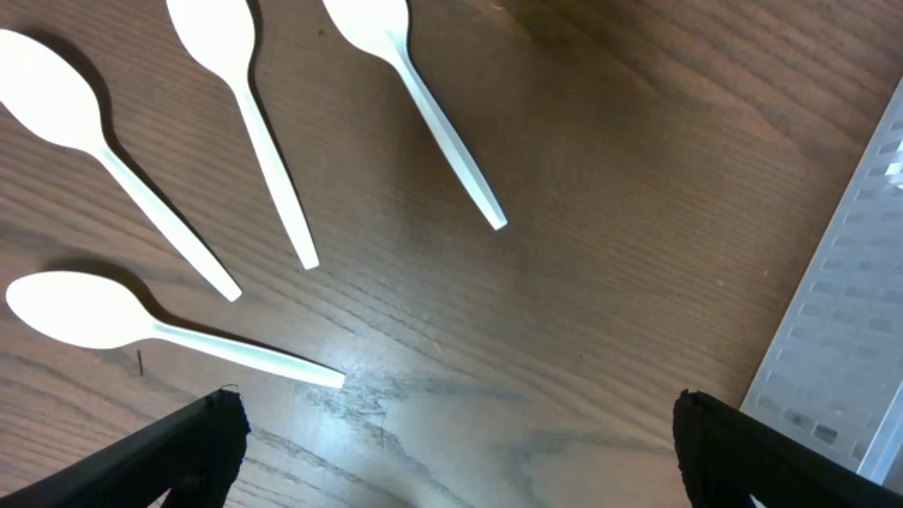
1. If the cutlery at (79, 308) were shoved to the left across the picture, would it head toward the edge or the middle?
the edge
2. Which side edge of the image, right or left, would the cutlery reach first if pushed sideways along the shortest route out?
left
